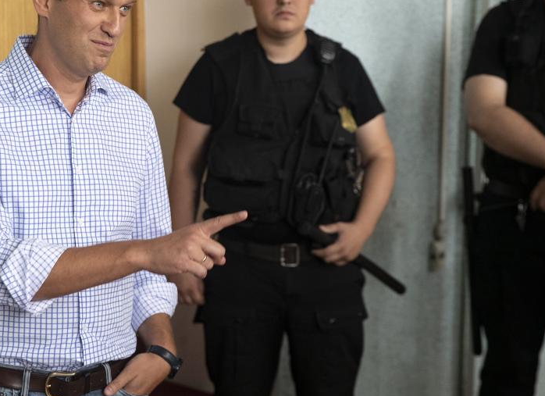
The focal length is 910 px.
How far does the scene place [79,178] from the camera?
1662 millimetres

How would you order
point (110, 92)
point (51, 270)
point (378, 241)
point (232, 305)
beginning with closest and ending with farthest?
point (51, 270)
point (110, 92)
point (232, 305)
point (378, 241)

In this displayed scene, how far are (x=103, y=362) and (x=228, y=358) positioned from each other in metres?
1.07

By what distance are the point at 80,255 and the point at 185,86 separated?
1.38 metres

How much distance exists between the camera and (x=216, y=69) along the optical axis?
279cm

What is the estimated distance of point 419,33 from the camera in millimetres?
3496

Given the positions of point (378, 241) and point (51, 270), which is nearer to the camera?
point (51, 270)

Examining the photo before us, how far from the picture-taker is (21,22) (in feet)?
8.96

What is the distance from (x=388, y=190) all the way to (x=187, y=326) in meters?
0.92

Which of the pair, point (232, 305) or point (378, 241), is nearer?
point (232, 305)

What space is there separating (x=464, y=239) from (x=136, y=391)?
2223mm

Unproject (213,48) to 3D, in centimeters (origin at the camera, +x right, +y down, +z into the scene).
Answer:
(-18, -46, 281)

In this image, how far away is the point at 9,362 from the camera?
1.63 m

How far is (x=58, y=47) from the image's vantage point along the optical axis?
5.54 feet

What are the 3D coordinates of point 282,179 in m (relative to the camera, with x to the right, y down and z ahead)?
(0.03, -0.06, 2.70)

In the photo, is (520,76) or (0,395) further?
(520,76)

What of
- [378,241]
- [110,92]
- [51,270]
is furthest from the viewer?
[378,241]

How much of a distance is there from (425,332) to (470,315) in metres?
0.19

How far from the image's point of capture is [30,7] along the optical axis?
9.05 ft

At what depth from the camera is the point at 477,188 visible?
3676 mm

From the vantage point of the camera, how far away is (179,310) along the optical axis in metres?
3.32

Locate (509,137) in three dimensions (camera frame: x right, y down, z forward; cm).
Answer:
(78, -20, 296)

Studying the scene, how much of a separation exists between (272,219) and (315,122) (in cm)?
32
